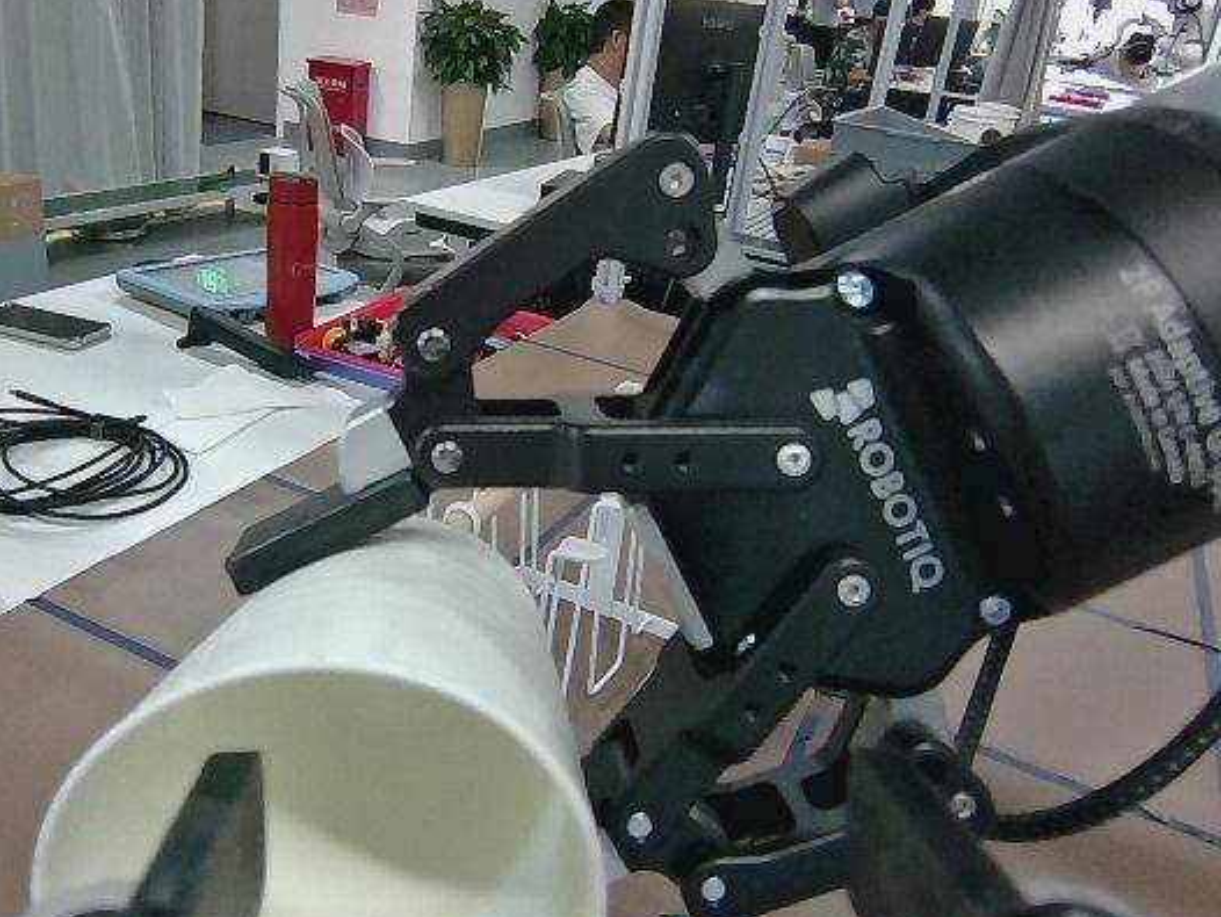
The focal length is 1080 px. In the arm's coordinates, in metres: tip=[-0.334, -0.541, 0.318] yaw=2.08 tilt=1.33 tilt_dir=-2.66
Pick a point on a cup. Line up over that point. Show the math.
Cup: pixel (495, 855)
Going straight down, the gripper lands at: (567, 782)
Gap right in the image ≈ -0.006 m
Gap up in the image ≈ 0.030 m (measured parallel to the ground, though from here the point appears below the landing spot)
Image right, in the arm's axes = (cos(yaw), sin(yaw)) = (cos(2.08), sin(2.08)) = (-0.487, 0.873)
Image up, in the arm's axes = (-sin(yaw), cos(yaw)) = (-0.873, -0.487)
Move = gap right * image right + gap up * image up = -0.006 * (-0.487, 0.873) + 0.030 * (-0.873, -0.487) = (-0.023, -0.020) m
New position = tip + move = (-0.334, -0.541) + (-0.023, -0.020) = (-0.357, -0.561) m
Length of the move = sqrt((-0.023)^2 + (-0.020)^2) = 0.030 m
Lined up already (within 0.02 m)? 0.030 >= 0.02, so no
